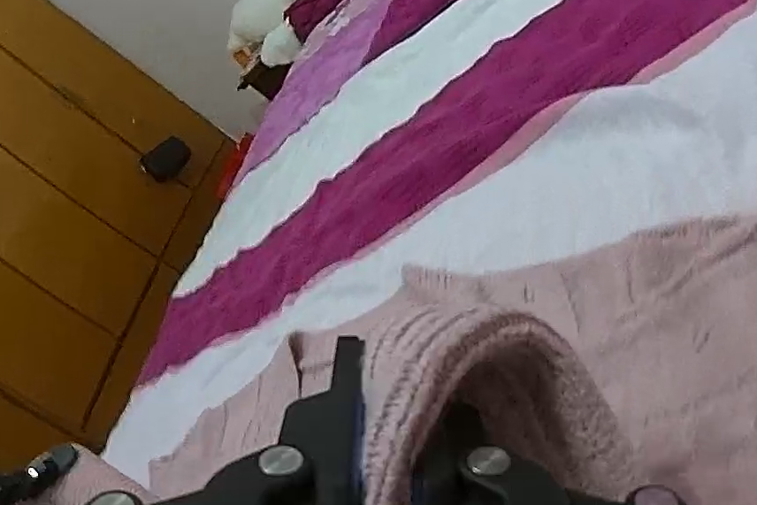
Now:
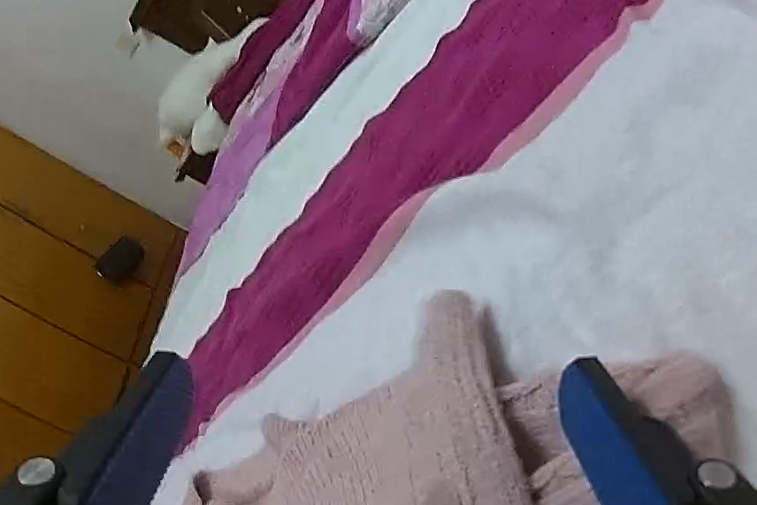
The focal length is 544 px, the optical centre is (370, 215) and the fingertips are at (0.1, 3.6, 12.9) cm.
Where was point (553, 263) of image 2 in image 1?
[692, 152]
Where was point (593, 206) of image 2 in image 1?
[727, 116]
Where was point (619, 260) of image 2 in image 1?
[746, 152]
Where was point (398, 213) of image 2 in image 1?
[545, 112]
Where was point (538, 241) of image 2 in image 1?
[680, 137]
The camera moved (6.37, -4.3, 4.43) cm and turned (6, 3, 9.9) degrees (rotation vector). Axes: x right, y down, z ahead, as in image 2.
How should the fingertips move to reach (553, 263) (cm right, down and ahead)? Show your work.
In image 1: (692, 152)
Lens distortion: too large to triangulate
Estimated depth ≈ 16.2 cm
Right of the camera ≈ 5.7 cm
Down from the camera ≈ 1.5 cm
From the fingertips = (right, down, depth) - fingertips = (5.7, 1.5, 16.2) - (0.1, 3.6, 12.9) = (5.6, -2.1, 3.3) cm
Between the fingers? no
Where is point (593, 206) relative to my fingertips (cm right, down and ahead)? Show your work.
In image 1: (727, 116)
Lens distortion: too large to triangulate
Estimated depth ≈ 15.7 cm
Right of the camera ≈ 6.9 cm
Down from the camera ≈ -0.3 cm
From the fingertips = (right, down, depth) - fingertips = (6.9, -0.3, 15.7) - (0.1, 3.6, 12.9) = (6.8, -3.9, 2.8) cm
Between the fingers? no
